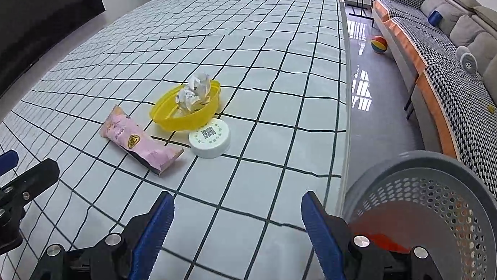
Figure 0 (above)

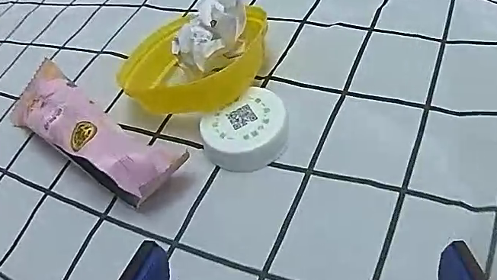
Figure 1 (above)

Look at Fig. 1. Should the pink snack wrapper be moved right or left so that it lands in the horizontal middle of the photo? Right.
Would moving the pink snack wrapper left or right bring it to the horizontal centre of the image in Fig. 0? Right.
